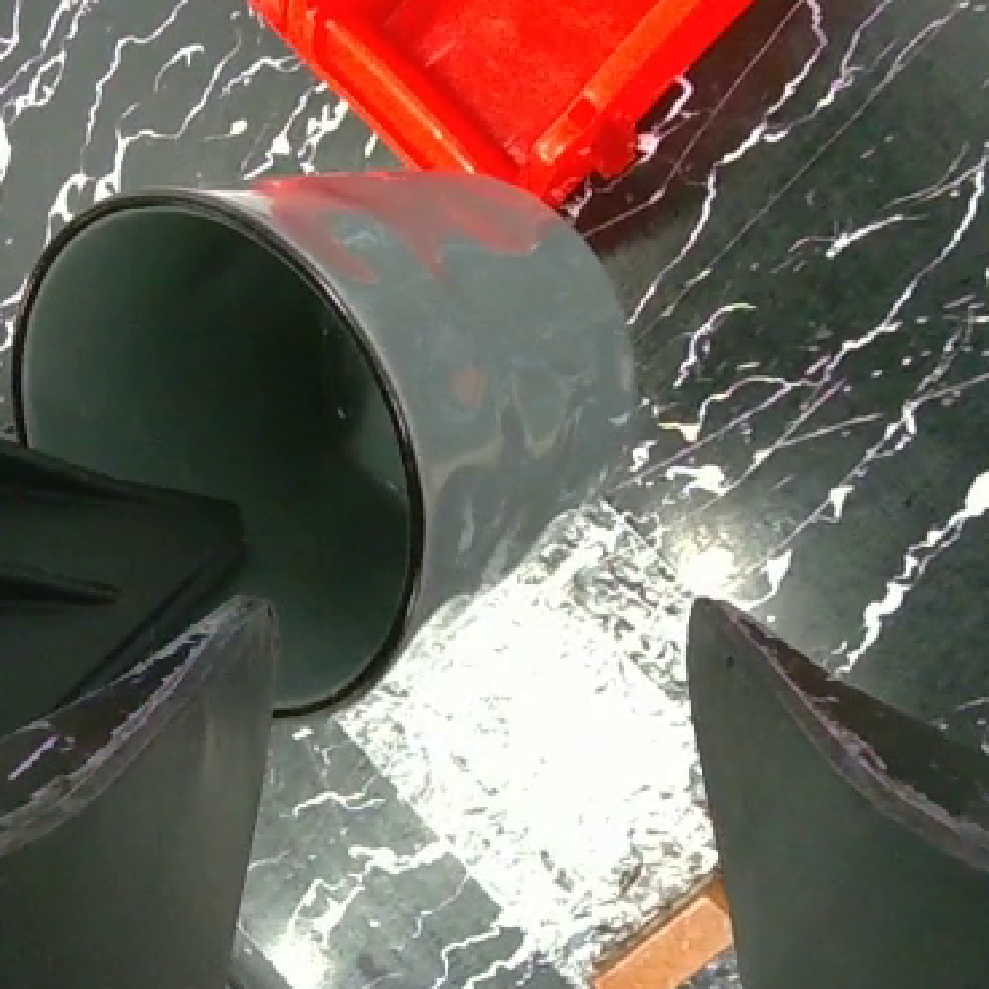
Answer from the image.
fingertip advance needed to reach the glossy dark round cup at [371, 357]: 2.5 centimeters
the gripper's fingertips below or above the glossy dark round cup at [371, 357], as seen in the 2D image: Below
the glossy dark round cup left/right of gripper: Left
